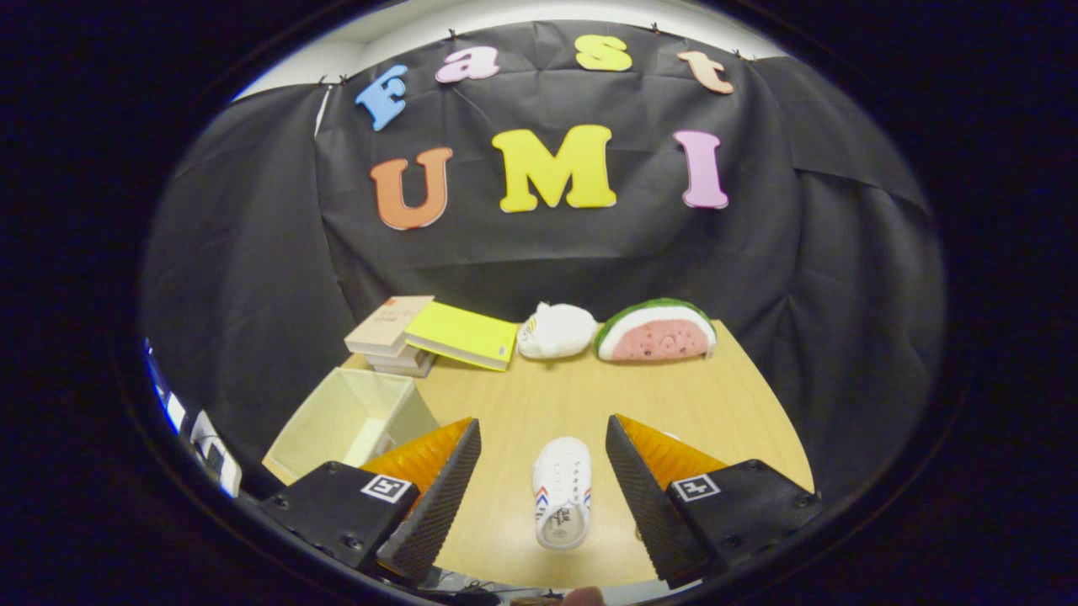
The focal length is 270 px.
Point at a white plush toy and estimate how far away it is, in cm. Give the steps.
Pixel: (558, 330)
Edges: (519, 329), (595, 335)
Span in the image = √((595 − 519)² + (335 − 329)²) = 76 px
True span ≈ 18.1 cm
Depth = focal length × true span / span in the image = 270 × 18.1 / 76 = 64.3 cm
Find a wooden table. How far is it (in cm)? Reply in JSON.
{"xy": [716, 395], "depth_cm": 45.4}
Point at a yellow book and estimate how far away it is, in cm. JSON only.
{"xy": [464, 336], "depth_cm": 63.9}
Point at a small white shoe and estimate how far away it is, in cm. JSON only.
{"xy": [562, 491], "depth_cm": 26.8}
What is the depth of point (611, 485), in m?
0.315
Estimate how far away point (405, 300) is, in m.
0.758
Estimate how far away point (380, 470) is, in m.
0.074
